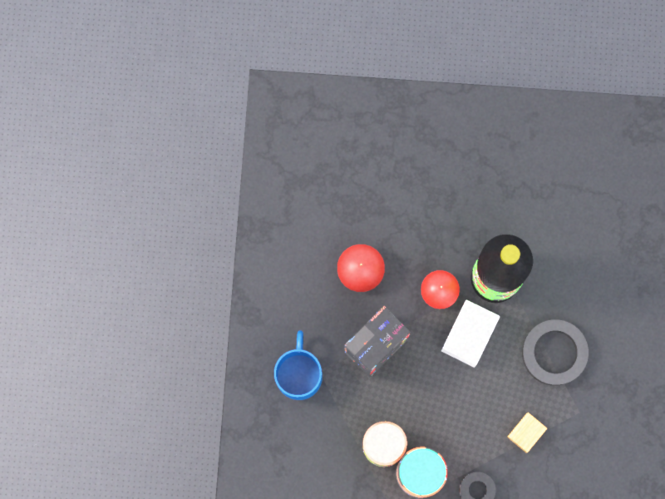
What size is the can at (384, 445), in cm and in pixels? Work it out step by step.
Real size ~ 7.4 cm
Edge pixels: (384, 422), (384, 466)
Size in pixels = 466 - 422 = 44 px
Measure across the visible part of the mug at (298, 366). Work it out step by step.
Real size ~ 8.1 cm
Edge pixels: (275, 379), (315, 357)
Size in pixels = sqrt((315 - 275)**2 + (379 - 357)**2) = 46 px
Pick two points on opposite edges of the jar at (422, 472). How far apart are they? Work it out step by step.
Real size ~ 8.4 cm
Edge pixels: (396, 472), (446, 472)
Size in pixels = 446 - 396 = 50 px
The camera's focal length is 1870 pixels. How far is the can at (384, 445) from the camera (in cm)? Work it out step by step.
Depth = focal length * real size / size in pixels = 1870 * 7.4 / 44 = 314.5 cm
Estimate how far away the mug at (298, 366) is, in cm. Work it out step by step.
Depth = focal length * real size / size in pixels = 1870 * 8.1 / 46 = 329.3 cm
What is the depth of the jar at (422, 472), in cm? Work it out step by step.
Depth = focal length * real size / size in pixels = 1870 * 8.4 / 50 = 314.2 cm
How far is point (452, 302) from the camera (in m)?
3.267
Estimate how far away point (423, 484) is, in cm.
313.5
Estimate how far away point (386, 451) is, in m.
3.164
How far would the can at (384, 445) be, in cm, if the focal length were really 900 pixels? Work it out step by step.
Depth = focal length * real size / size in pixels = 900 * 7.4 / 44 = 151.4 cm
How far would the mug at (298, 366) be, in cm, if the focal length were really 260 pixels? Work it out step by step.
Depth = focal length * real size / size in pixels = 260 * 8.1 / 46 = 45.8 cm
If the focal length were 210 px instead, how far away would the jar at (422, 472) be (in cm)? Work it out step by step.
Depth = focal length * real size / size in pixels = 210 * 8.4 / 50 = 35.3 cm
